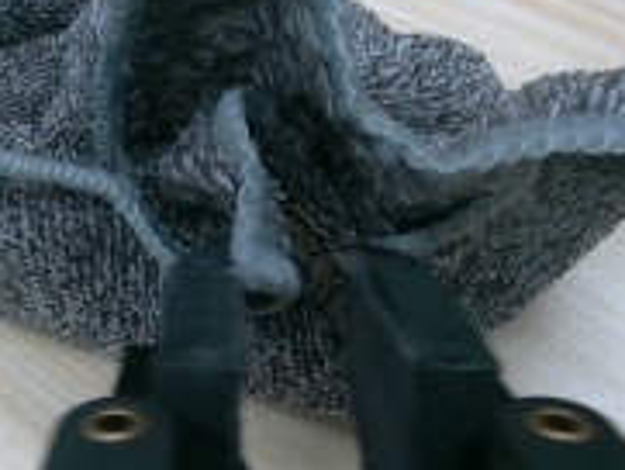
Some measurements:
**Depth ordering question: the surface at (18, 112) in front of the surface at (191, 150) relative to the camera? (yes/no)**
no

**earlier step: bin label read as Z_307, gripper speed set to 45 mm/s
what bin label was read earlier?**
Z_307

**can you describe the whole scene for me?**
a crumpled piece of dark speckled fabric with lighter stitched edging lies on a pale wood-look surface. two dark gripper fingers reach in from the bottom, on either side of a folded bit of the edging. the picture is a bit blurry.

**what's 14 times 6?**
84

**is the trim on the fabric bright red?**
no, it's a pale grey-blue

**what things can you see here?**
a crumpled speckled fabric item with pale edging, two dark gripper fingers and a light wood-look surface.

